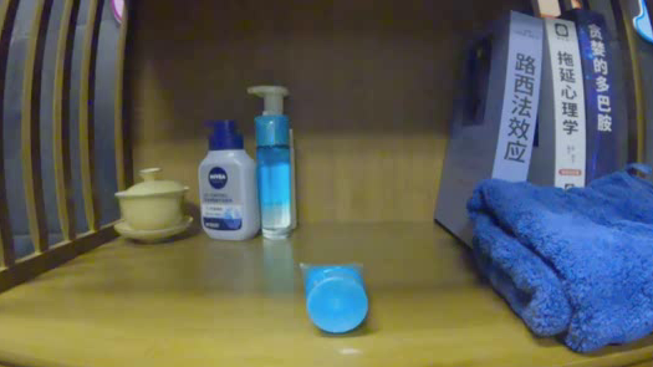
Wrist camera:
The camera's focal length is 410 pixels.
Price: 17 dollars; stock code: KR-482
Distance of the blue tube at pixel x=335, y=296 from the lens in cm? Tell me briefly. 19.4 centimeters.
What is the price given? The price is 17 dollars.
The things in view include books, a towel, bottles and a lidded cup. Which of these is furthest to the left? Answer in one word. Cup
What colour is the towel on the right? The towel is blue.
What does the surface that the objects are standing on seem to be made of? It seems to be made of wood.
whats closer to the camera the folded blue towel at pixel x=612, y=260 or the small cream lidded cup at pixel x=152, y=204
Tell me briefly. Closer: the folded blue towel
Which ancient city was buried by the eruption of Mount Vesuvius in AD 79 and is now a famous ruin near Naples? Pompeii
